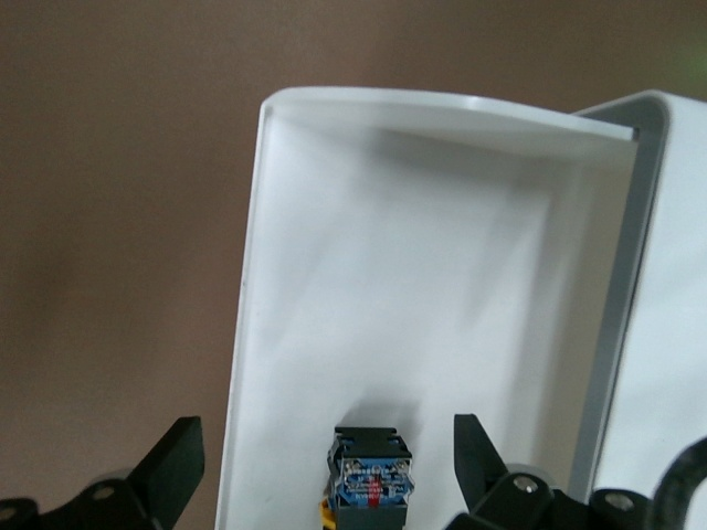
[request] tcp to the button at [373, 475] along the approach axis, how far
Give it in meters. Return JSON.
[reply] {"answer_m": 0.025}
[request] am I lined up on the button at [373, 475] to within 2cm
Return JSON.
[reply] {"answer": false}
